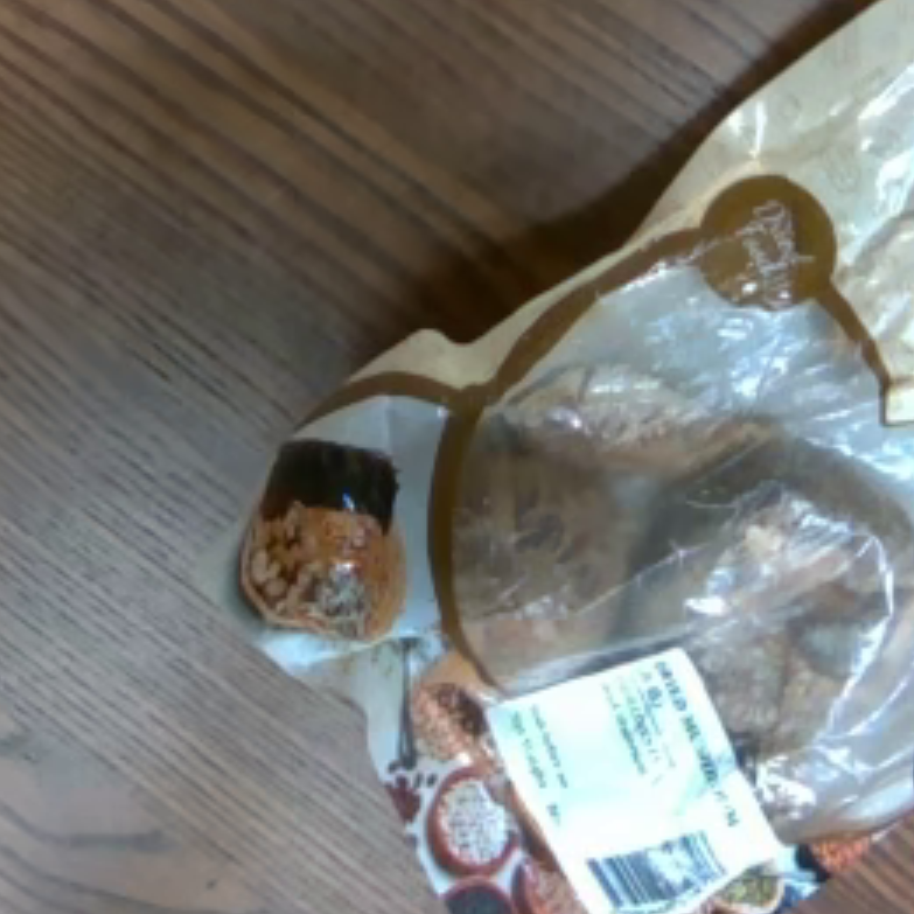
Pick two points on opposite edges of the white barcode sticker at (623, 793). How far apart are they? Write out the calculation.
True size ≈ 3.8 cm
Opposite edges: (545, 832), (727, 743)
Size in pixels = √((727 - 545)² + (832 - 743)²) = 203 px
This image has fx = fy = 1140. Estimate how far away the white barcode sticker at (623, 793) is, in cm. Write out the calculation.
Distance = focal length × true size / size in pixels = 1140 × 3.8 / 203 = 21.3 cm
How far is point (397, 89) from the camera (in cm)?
21.9
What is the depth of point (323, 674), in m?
0.218
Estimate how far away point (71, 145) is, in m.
0.234
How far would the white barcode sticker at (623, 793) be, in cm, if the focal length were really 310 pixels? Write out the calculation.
Distance = focal length × true size / size in pixels = 310 × 3.8 / 203 = 5.8 cm
